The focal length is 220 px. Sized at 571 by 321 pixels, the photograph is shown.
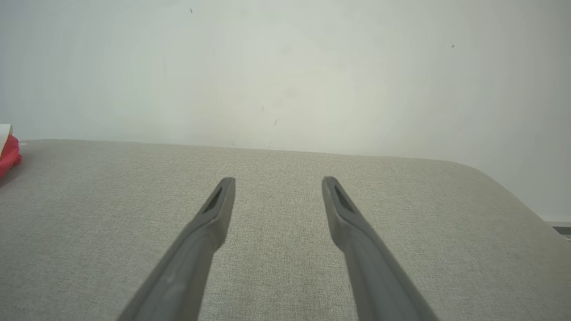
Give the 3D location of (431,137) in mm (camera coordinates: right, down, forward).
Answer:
(378, -56, 557)

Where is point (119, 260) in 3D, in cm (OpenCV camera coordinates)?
(-15.5, 9.5, 20.1)

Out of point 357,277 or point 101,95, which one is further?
point 101,95

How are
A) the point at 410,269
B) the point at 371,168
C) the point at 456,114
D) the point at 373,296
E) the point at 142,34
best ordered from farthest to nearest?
the point at 456,114
the point at 142,34
the point at 371,168
the point at 410,269
the point at 373,296

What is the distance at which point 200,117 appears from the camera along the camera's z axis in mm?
571

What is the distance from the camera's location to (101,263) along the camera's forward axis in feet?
0.648

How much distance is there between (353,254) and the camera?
0.070m

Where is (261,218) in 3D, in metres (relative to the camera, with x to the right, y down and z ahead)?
(-0.027, 0.069, 0.254)

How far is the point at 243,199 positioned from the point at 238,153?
0.147m

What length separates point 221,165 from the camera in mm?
357

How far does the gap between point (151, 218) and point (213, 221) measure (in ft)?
0.693

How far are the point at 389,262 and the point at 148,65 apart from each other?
62.5cm

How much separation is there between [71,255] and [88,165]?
0.646ft

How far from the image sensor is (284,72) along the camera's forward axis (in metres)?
0.502

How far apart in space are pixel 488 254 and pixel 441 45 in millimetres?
427

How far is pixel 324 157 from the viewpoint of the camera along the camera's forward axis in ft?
1.330

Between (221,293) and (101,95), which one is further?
(101,95)

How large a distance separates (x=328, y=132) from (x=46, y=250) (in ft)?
1.740

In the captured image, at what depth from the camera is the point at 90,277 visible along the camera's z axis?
18.6cm

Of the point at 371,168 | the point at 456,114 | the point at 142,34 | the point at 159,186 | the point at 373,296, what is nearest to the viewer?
the point at 373,296

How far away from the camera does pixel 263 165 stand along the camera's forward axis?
14.29 inches

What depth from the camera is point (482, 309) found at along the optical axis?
0.591ft

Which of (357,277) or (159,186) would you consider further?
(159,186)
